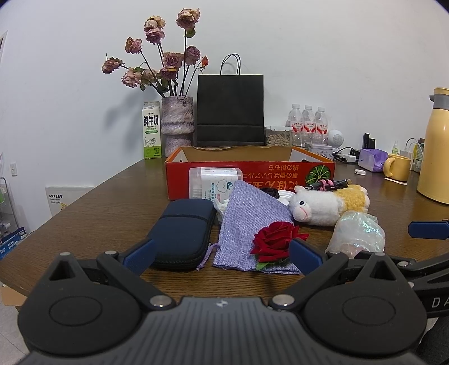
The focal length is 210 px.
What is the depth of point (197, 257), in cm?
19.8
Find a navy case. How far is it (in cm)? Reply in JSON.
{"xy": [181, 232], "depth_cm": 22.5}
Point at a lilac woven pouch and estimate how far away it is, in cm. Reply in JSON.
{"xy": [251, 209], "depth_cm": 27.7}
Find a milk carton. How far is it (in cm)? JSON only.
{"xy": [151, 109], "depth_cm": 76.5}
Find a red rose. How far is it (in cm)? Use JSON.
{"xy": [272, 241], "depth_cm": 19.3}
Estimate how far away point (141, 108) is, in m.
0.85
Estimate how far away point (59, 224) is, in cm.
27.4
